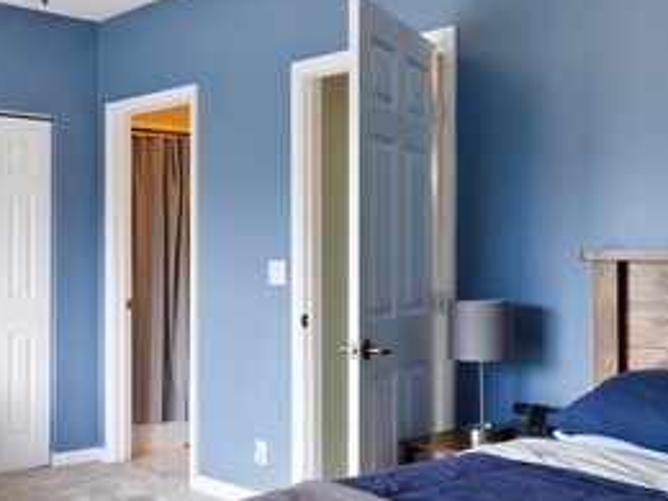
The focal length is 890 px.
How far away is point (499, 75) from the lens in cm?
336

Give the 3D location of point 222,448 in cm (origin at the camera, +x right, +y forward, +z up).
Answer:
(-58, 459, -103)

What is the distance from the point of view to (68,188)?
5.32 meters

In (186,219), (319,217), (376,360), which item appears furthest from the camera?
(186,219)

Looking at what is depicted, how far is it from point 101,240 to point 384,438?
9.48ft

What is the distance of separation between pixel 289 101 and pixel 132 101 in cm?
138

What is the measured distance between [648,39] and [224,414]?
276 centimetres

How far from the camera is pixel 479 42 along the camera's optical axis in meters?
3.43

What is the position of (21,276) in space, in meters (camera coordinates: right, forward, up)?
(-1.81, 5.10, -0.15)

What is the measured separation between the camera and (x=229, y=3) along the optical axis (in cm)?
453

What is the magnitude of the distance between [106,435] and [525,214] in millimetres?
3226

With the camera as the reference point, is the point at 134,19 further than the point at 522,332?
Yes

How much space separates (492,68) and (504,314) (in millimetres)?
970

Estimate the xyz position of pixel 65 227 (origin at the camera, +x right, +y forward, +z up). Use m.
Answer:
(-1.62, 5.31, 0.14)

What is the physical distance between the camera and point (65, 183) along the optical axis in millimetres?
5307

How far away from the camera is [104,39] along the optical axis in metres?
5.43

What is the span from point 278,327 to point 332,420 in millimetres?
640

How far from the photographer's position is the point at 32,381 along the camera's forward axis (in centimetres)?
515

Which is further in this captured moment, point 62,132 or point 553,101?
point 62,132

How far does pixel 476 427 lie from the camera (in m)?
3.21

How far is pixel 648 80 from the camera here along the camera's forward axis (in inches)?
116

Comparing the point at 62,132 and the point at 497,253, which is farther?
the point at 62,132

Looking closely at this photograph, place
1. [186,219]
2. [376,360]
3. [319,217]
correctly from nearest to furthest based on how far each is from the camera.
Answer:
1. [376,360]
2. [319,217]
3. [186,219]
